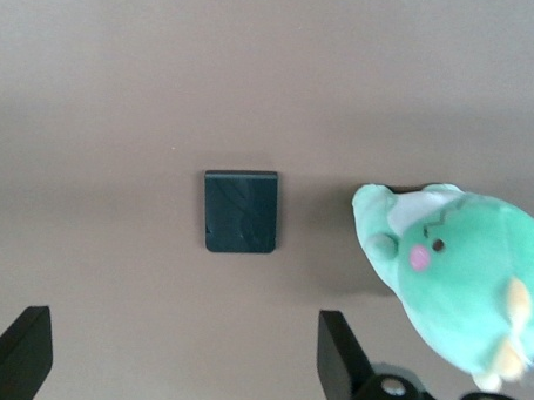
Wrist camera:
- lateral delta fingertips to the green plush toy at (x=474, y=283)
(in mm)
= right 173
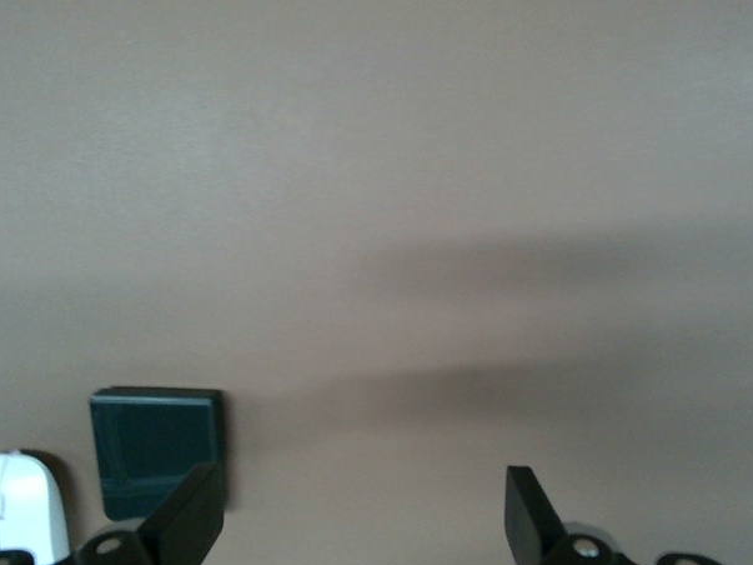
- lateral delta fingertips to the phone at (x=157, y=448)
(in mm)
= left 132
